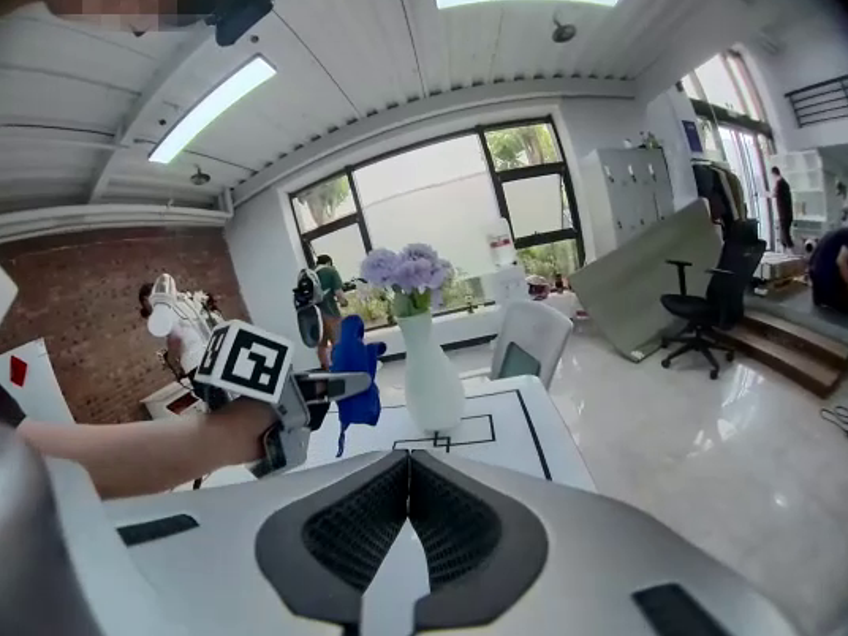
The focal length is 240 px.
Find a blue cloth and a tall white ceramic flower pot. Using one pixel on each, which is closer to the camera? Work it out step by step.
Blue cloth: pixel (352, 358), depth ≈ 32.6 cm
Tall white ceramic flower pot: pixel (434, 388), depth ≈ 37.0 cm
Compare the depths: 32.6 < 37.0
Answer: blue cloth
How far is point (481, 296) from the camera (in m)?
3.018
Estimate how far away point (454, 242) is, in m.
2.827
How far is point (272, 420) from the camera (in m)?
0.215
